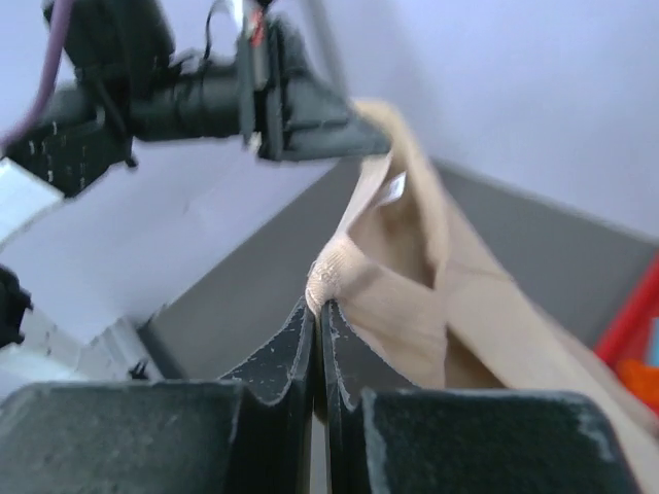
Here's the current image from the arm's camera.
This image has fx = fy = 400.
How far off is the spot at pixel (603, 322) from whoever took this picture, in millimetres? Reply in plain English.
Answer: It's 583 mm away.
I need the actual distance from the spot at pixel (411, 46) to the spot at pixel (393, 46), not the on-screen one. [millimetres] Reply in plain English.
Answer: It comes to 48 mm.
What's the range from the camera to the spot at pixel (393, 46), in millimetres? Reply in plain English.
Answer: Around 804 mm.
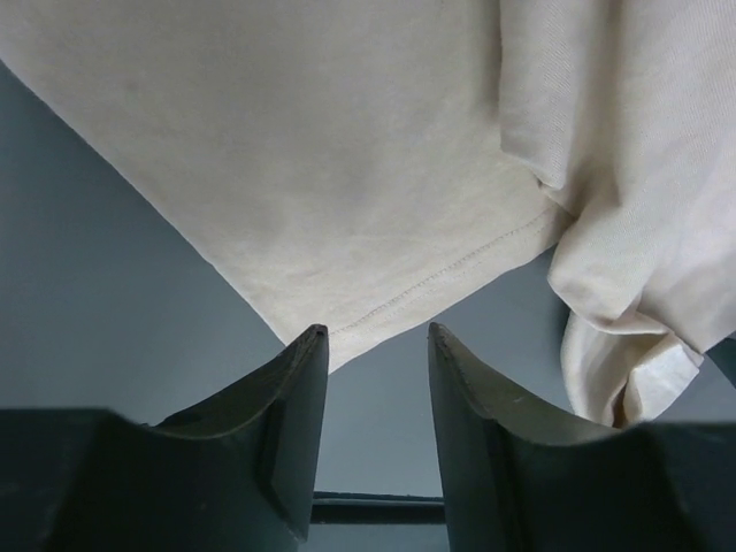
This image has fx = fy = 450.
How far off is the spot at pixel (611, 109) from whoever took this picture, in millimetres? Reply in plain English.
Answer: It's 163 mm away.
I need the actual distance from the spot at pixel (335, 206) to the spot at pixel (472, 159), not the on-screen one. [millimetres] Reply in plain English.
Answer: It comes to 54 mm.
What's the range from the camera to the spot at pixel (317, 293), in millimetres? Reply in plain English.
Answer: Around 188 mm.
